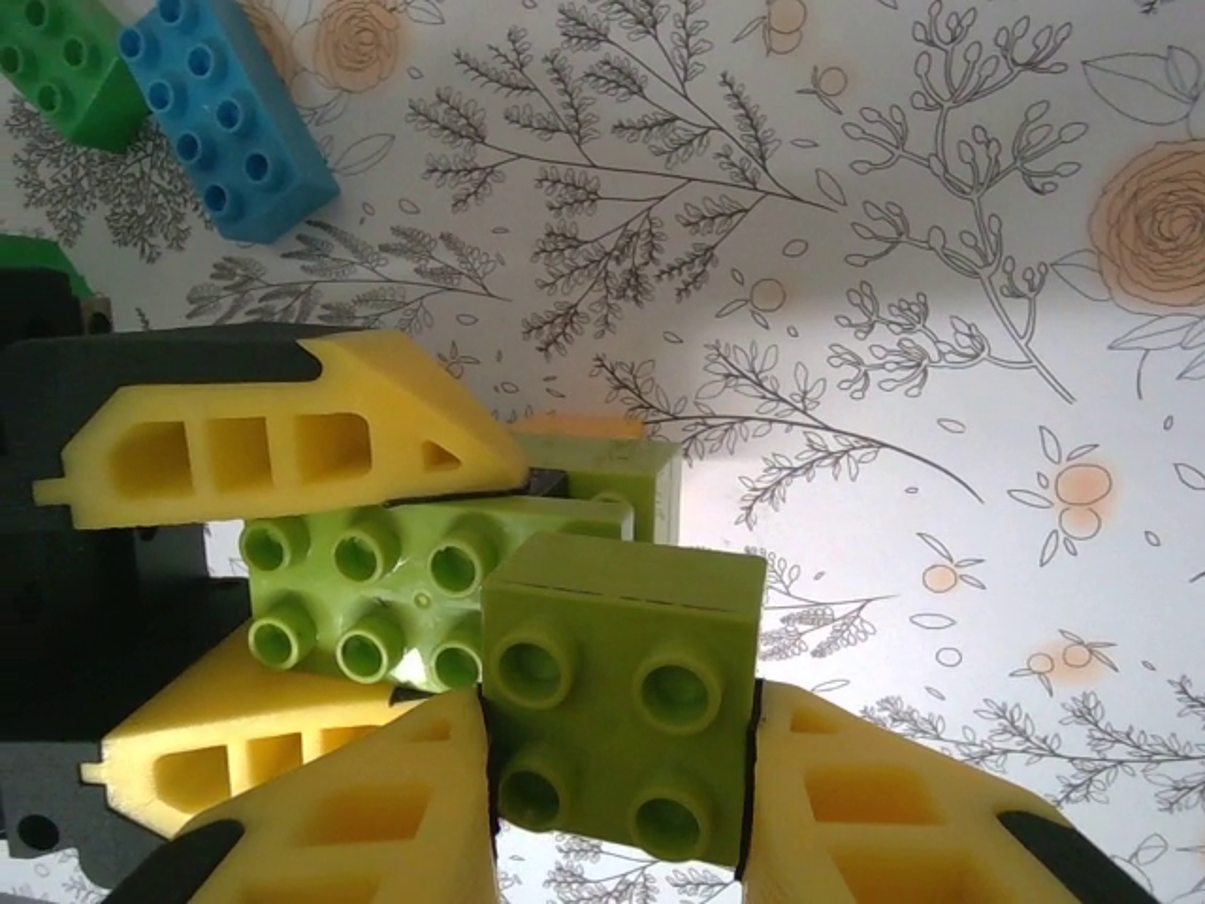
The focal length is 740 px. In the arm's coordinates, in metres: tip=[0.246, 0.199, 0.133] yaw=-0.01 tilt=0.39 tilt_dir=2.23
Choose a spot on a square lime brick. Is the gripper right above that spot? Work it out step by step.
Square lime brick: at (626, 694)
Spot straight below the gripper: (617, 731)
Offset right in the picture ~ 0.004 m
Offset up in the picture ~ 0.010 m
Picture right, in the arm's axes = (cos(yaw), sin(yaw)) = (cos(-0.01), sin(-0.01)) = (1.000, -0.010)
Picture up, in the arm's axes = (-sin(yaw), cos(yaw)) = (0.010, 1.000)
Move = offset right * picture right + offset up * picture up = 0.004 * (1.000, -0.010) + 0.010 * (0.010, 1.000) = (0.004, 0.010) m
Goal = tip + move = (0.246, 0.199) + (0.004, 0.010) = (0.250, 0.209) m
Length of the move = sqrt(0.004**2 + 0.010**2) = 0.011 m
Lined up (within 0.02 m)? 0.011 < 0.02, so yes
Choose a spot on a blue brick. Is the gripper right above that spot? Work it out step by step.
Blue brick: at (226, 113)
Spot straight below the gripper: (617, 731)
Offset right in the picture ~ -0.131 m
Offset up in the picture ~ 0.115 m
Picture right, in the arm's axes = (cos(yaw), sin(yaw)) = (cos(-0.01), sin(-0.01)) = (1.000, -0.010)
Picture up, in the arm's axes = (-sin(yaw), cos(yaw)) = (0.010, 1.000)
Move = offset right * picture right + offset up * picture up = -0.131 * (1.000, -0.010) + 0.115 * (0.010, 1.000) = (-0.130, 0.116) m
Goal = tip + move = (0.246, 0.199) + (-0.130, 0.116) = (0.116, 0.315) m
Length of the move = sqrt((-0.130)**2 + 0.116**2) = 0.174 m
Lined up (within 0.02 m)? 0.174 >= 0.02, so no
